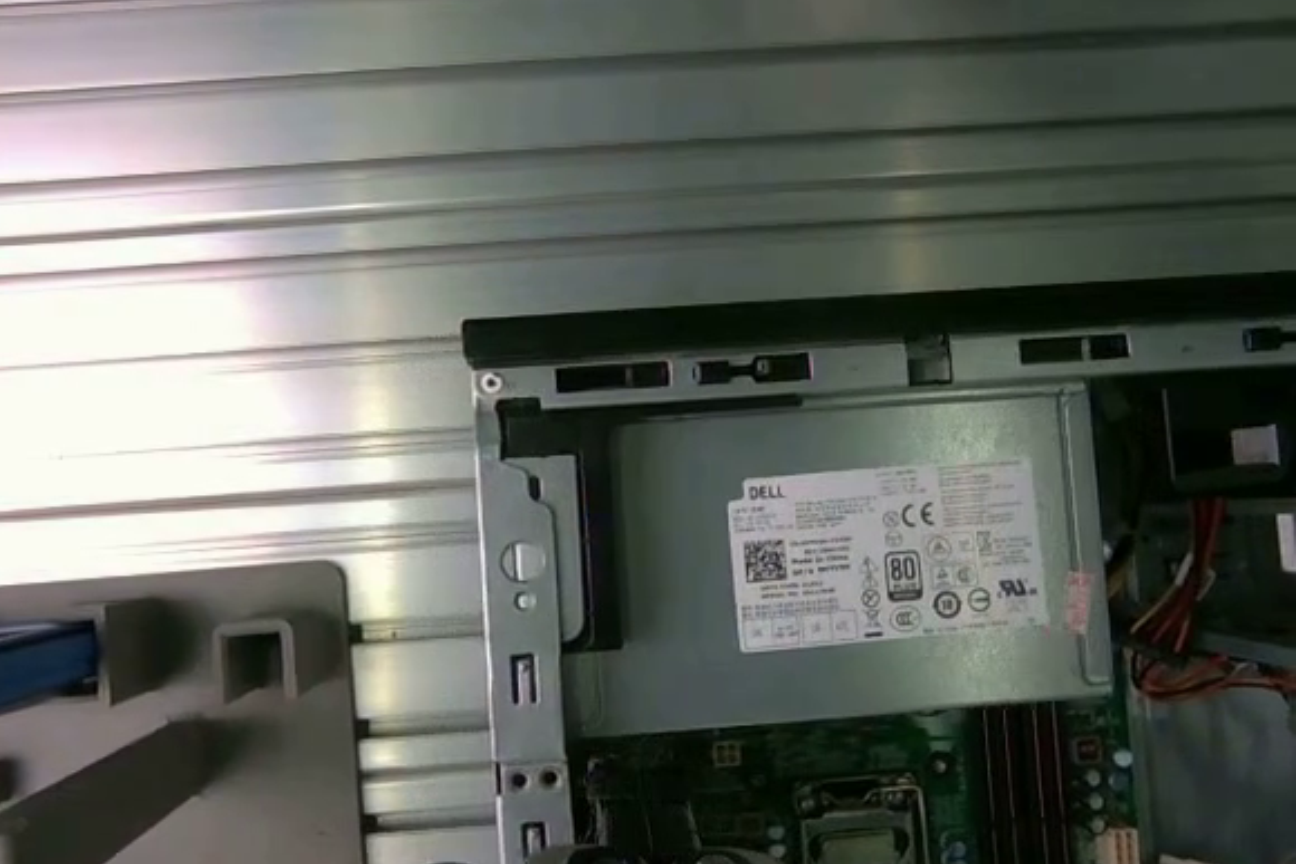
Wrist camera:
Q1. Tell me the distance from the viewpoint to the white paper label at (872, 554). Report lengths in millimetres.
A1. 217 mm, roughly.

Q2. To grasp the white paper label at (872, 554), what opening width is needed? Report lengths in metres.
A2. 0.042 m or so.

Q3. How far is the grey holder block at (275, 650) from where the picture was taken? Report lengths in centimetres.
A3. The grey holder block at (275, 650) sits about 35.1 cm away.

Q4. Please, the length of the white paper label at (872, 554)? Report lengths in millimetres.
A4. Roughly 76 mm.

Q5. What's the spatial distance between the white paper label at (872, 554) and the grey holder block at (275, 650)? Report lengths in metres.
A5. Close to 0.240 m.

